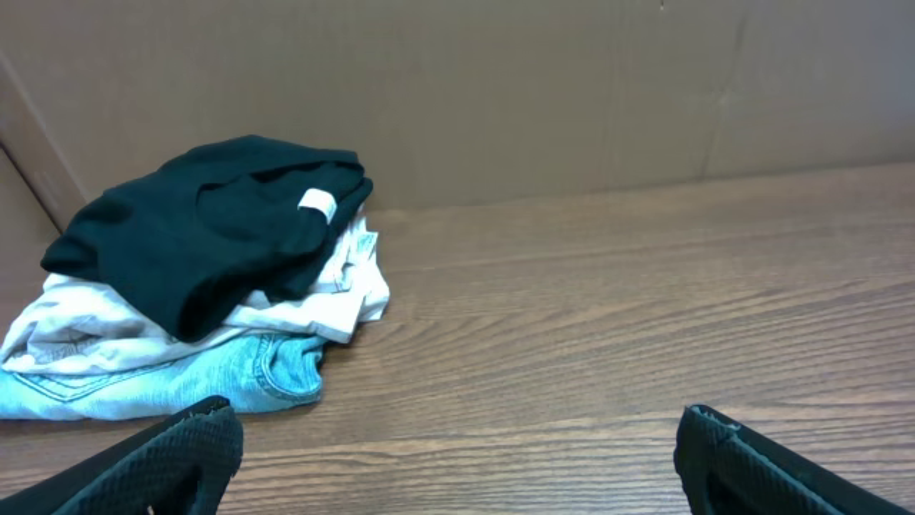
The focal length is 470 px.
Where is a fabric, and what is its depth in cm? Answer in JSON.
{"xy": [259, 371], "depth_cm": 31.4}
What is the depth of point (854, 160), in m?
0.63
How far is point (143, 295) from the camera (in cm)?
31.5
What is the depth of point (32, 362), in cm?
33.1
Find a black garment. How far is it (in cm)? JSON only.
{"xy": [198, 235], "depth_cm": 34.5}
